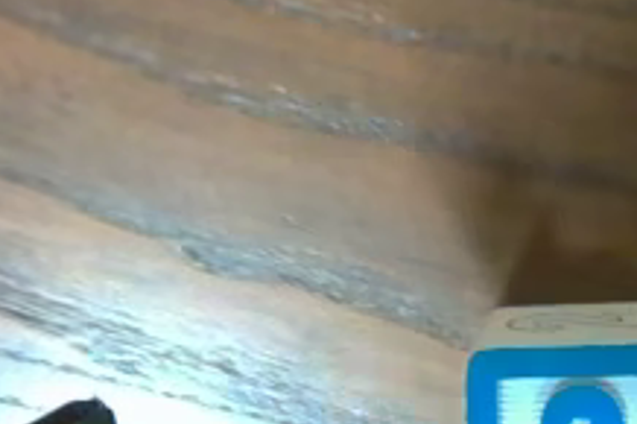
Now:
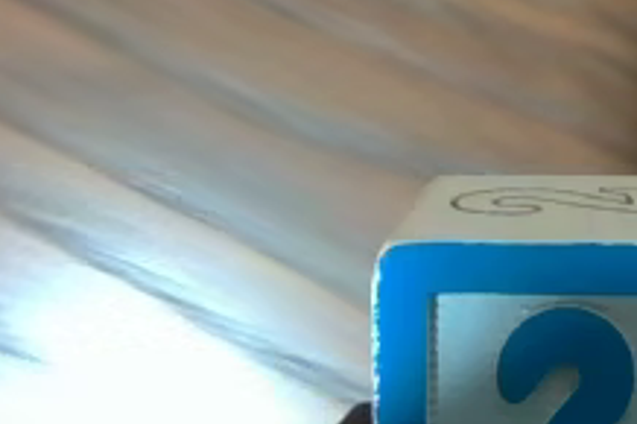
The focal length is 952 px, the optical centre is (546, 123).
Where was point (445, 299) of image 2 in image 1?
moved
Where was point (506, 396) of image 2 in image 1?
moved
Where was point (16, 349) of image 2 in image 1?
out of view
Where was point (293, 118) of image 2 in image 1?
out of view
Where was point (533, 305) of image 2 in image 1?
moved
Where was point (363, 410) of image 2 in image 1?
on the gripper
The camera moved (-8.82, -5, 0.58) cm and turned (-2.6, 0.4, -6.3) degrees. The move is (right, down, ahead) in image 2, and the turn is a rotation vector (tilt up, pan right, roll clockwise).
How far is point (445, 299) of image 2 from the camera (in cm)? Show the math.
Same point in image 1: it moved, so can't triangulate
Depth ≈ 7.8 cm
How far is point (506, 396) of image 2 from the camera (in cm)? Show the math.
Same point in image 1: it moved, so can't triangulate
Depth ≈ 7.8 cm
